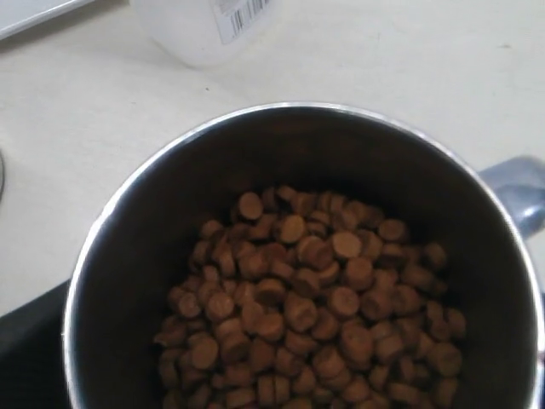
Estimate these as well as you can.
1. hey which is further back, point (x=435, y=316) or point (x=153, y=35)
point (x=153, y=35)
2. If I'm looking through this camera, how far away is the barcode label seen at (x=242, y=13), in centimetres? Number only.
19.2
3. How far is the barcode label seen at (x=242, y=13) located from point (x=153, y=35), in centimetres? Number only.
5.2
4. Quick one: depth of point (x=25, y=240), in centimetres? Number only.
17.1
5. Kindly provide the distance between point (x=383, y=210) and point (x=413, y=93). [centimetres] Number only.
9.0
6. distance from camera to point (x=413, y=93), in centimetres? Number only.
19.4
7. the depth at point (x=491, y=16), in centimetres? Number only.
21.3
